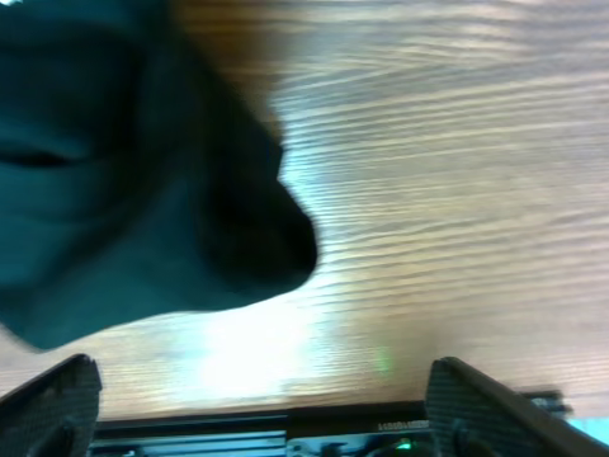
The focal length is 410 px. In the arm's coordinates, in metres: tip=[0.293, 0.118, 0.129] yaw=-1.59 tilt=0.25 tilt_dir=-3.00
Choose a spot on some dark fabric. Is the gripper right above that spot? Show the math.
Dark fabric: at (70, 159)
Where the gripper would land: (253, 127)
Gap right in the image ≈ -0.081 m
Gap up in the image ≈ -0.004 m
Image right, in the arm's axes = (cos(yaw), sin(yaw)) = (cos(-1.59), sin(-1.59)) = (-0.019, -1.000)
Image up, in the arm's axes = (-sin(yaw), cos(yaw)) = (1.000, -0.019)
Move = gap right · image right + gap up · image up = -0.081 · (-0.019, -1.000) + (-0.004) · (1.000, -0.019) = (-0.002, 0.081) m
Goal = tip + move = (0.293, 0.118) + (-0.002, 0.081) = (0.291, 0.199) m
Length of the move = √((-0.002)² + 0.081²) = 0.081 m
Lined up (within 0.02 m)? 0.081 ≥ 0.02, so no
